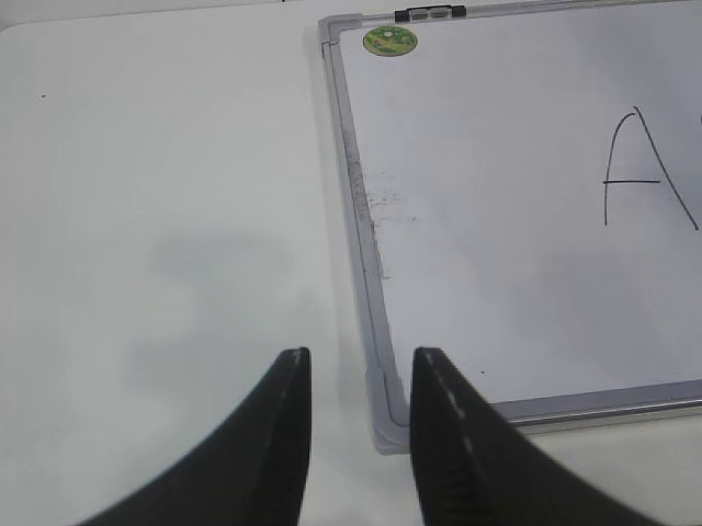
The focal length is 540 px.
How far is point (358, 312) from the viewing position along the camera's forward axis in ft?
1.185

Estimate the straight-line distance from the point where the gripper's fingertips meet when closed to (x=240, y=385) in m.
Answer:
0.230

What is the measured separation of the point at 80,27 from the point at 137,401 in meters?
0.442

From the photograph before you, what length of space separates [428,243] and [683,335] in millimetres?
170

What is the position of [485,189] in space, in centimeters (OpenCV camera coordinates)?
(10.3, -4.3, 41.6)

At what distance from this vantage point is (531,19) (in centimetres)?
55.5

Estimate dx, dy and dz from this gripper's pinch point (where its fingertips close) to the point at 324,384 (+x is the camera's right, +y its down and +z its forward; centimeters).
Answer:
(-1.9, 5.0, 21.2)

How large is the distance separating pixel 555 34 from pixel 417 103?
17.4cm

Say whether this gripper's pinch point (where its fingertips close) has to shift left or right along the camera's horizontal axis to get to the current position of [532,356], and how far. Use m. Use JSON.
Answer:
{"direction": "right", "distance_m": 0.109}

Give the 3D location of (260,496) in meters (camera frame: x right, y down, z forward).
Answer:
(-0.011, 0.031, 0.067)

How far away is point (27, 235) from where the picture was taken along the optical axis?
1.343ft

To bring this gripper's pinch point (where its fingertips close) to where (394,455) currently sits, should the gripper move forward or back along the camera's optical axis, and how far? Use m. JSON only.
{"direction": "forward", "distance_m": 0.186}

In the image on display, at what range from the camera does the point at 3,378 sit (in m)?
0.339

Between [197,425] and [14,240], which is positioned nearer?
[197,425]

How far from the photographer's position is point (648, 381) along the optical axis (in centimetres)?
32.5

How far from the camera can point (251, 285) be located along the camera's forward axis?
37.7 cm

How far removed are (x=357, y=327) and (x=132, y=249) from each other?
0.178 metres

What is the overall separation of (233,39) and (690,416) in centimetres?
50.9

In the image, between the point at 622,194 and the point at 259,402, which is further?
the point at 622,194

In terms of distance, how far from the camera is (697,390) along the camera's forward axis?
32.0 centimetres

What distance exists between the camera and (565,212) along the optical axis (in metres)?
0.400

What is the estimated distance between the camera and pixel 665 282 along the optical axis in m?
0.364

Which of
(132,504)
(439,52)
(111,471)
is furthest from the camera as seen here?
(439,52)

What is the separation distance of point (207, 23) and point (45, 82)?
0.172 metres

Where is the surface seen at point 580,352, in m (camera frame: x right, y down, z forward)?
(0.142, 0.066, 0.336)

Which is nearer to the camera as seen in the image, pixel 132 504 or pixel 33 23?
pixel 132 504

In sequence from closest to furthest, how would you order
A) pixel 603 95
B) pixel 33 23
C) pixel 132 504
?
pixel 132 504 < pixel 603 95 < pixel 33 23
